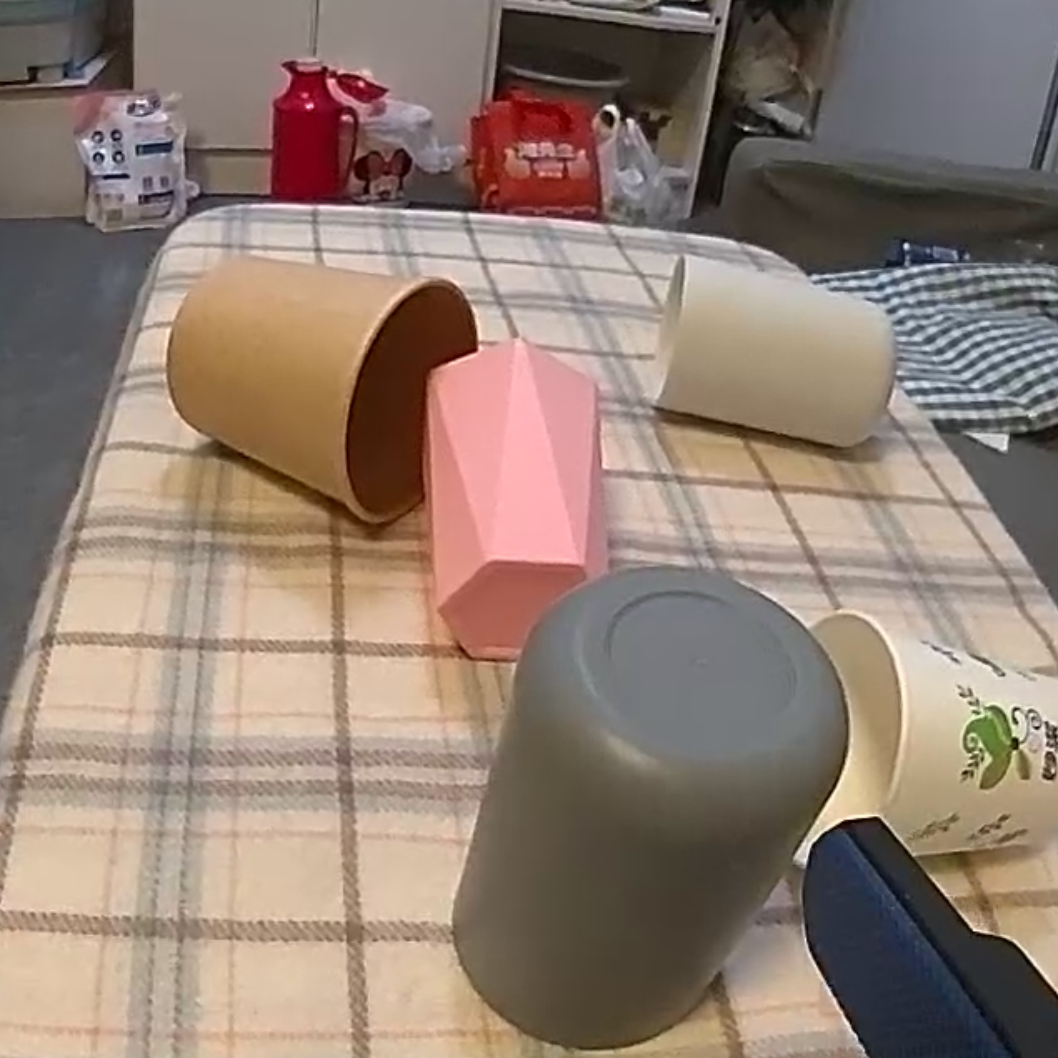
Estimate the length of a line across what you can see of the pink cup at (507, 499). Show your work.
True size ≈ 5.6 cm
Edge pixels: (427, 503), (603, 495)
Apparent size = √((603 − 427)² + (503 − 495)²) = 176 px
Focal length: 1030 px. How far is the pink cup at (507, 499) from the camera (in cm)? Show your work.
Depth = focal length × true size / apparent size = 1030 × 5.6 / 176 = 32.8 cm
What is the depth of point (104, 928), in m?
0.238
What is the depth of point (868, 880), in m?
0.093
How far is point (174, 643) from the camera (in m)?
0.318
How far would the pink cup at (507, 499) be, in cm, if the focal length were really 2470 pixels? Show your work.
Depth = focal length × true size / apparent size = 2470 × 5.6 / 176 = 78.6 cm
